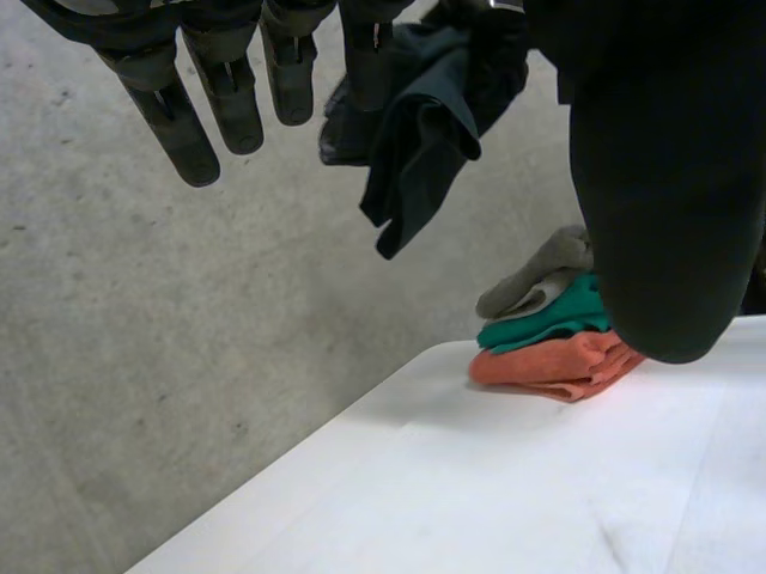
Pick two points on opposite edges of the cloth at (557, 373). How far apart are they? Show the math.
Actual span ≈ 7.3 cm
Endpoints: (551, 340), (562, 400)
Apparent span = √((562 − 551)² + (400 − 340)²) = 61 px
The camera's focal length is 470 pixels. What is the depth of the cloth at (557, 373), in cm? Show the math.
Distance from the camera = focal length × actual span ÷ apparent span = 470 × 7.3 ÷ 61 = 56.2 cm
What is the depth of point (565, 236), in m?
0.537
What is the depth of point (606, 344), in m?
0.538
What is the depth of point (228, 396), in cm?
68.1
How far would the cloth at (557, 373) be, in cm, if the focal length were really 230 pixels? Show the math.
Distance from the camera = focal length × actual span ÷ apparent span = 230 × 7.3 ÷ 61 = 27.5 cm
